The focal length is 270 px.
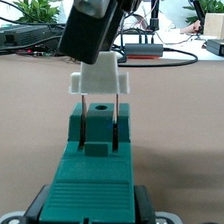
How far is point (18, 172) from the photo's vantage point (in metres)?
0.205

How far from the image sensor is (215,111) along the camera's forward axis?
1.047ft

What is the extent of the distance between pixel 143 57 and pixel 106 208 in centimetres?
57.7

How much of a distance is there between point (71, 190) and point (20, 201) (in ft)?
0.181

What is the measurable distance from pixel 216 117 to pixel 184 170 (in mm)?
121

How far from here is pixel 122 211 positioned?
0.409ft

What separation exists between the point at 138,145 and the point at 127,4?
121 millimetres

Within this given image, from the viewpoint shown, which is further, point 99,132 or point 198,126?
point 198,126

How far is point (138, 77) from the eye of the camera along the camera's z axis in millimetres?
464

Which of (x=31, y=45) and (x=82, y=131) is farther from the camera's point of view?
(x=31, y=45)

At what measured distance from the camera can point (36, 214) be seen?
0.126 meters

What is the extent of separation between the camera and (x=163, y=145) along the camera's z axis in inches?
9.59

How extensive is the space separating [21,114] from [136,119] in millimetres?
133

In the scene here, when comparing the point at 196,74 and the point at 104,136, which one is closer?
the point at 104,136

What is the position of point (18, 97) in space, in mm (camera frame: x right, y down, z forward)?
(-130, -20, 370)

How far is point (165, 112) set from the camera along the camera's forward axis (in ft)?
1.041

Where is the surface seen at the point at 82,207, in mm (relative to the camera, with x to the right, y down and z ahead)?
(-14, 46, 128)

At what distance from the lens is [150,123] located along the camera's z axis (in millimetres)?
288

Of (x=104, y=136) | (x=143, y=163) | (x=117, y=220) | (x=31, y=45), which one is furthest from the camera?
(x=31, y=45)

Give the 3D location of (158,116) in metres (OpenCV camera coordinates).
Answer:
(0.053, 0.005, 0.306)

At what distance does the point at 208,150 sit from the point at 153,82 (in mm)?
219

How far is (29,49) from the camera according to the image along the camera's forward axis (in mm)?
679

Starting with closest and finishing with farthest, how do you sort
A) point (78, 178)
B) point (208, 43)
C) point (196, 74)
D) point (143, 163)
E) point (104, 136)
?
point (78, 178) → point (104, 136) → point (143, 163) → point (196, 74) → point (208, 43)
